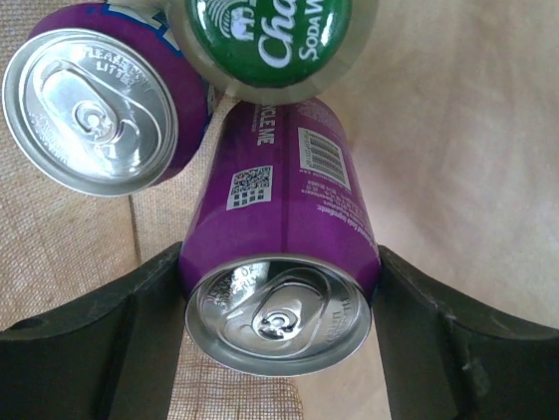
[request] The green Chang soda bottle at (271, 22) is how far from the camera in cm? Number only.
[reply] 6.0
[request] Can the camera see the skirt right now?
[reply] No.
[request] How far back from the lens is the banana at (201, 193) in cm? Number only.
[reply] Not in this picture.
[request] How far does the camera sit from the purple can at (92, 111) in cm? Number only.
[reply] 12.0
